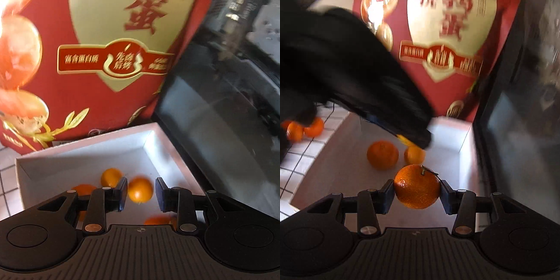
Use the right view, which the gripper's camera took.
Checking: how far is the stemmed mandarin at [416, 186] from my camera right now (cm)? about 11.6 cm
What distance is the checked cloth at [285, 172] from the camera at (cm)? about 20.9 cm
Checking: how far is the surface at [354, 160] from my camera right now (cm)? about 24.9 cm
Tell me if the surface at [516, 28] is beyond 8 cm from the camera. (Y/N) Y
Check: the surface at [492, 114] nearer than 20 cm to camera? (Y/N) N
